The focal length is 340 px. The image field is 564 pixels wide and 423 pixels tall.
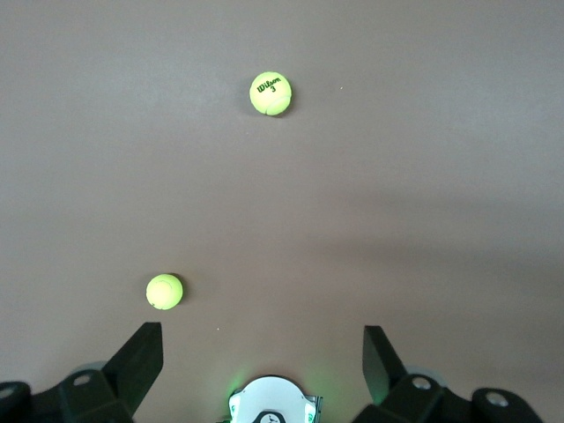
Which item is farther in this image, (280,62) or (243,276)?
(243,276)

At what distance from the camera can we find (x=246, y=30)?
58.2 cm

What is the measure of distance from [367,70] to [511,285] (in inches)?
19.59

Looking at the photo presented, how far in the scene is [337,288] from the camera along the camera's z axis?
68.2 centimetres

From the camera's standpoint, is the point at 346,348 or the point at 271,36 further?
the point at 346,348

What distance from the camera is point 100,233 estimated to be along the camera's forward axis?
67.7 centimetres

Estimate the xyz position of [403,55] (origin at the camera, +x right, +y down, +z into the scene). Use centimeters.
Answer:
(20.3, -27.3, 58.1)

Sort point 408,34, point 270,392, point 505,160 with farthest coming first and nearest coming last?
point 270,392 → point 505,160 → point 408,34

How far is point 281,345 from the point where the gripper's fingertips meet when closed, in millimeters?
593

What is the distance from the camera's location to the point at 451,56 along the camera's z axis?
1.895 feet

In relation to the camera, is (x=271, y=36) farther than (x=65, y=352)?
No

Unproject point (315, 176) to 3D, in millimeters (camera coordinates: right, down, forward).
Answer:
(58, -72, 634)

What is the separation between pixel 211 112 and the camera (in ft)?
2.020

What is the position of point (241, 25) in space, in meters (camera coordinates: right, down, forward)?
(-0.073, -0.326, 0.581)

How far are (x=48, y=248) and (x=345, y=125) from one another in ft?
2.093

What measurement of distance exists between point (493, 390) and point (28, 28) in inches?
31.76

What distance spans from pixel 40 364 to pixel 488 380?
97.6 cm

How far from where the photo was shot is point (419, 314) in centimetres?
68.7

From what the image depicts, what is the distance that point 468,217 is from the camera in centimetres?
63.8

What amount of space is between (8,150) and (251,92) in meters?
0.487

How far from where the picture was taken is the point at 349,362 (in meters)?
0.720

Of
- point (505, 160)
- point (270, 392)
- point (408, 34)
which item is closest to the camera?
point (408, 34)

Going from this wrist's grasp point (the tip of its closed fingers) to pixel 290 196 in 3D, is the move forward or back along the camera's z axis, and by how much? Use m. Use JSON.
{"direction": "forward", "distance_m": 0.480}

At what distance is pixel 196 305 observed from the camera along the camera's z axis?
2.312 ft

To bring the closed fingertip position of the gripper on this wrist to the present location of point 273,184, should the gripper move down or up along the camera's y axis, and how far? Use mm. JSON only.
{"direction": "up", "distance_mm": 120}

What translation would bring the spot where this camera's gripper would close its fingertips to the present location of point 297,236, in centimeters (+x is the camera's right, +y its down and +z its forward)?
(3.5, -2.1, 49.7)

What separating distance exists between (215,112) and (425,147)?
1.258ft
